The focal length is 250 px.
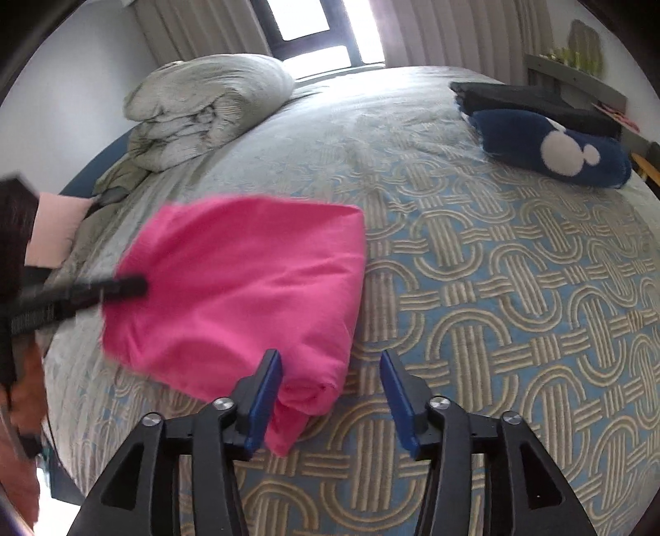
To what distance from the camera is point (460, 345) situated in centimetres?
16.0

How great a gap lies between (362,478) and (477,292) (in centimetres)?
15.9

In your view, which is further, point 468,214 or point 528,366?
point 468,214

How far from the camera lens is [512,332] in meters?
0.148

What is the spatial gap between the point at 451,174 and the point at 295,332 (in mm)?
264

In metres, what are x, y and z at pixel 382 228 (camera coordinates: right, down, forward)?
(0.054, -0.061, 0.252)

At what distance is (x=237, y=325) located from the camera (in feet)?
0.513

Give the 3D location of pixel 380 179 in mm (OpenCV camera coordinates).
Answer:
(66, -141, 304)

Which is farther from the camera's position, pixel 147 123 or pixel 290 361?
pixel 147 123

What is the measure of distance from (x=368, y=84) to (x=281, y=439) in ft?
3.483

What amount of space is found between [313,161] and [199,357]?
0.363 meters

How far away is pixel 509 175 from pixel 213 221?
0.331 m

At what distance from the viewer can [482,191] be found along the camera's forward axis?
231 millimetres

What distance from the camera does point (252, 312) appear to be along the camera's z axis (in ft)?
0.522

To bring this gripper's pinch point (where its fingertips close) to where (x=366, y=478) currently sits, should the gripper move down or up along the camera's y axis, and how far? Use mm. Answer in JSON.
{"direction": "down", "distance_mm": 85}

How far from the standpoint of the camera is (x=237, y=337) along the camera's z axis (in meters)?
0.151

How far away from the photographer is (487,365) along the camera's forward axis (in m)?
0.144

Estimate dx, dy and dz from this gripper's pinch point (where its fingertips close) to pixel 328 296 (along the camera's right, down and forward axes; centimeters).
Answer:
(-0.2, -3.1, 3.1)

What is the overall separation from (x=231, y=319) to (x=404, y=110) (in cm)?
55.4

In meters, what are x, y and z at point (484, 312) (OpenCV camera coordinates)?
(0.117, 0.019, 0.166)

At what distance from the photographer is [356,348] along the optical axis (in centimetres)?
18.6

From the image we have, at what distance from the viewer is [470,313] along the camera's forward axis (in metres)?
0.170

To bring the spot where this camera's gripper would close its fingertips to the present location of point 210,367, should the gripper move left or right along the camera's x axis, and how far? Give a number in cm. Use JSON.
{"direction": "left", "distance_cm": 7.9}

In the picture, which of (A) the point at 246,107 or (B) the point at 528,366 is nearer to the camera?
(B) the point at 528,366

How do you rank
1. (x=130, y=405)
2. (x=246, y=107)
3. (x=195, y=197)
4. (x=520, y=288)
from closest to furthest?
1. (x=520, y=288)
2. (x=130, y=405)
3. (x=195, y=197)
4. (x=246, y=107)

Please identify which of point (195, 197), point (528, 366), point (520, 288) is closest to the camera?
point (528, 366)

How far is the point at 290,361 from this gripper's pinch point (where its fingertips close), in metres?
0.023
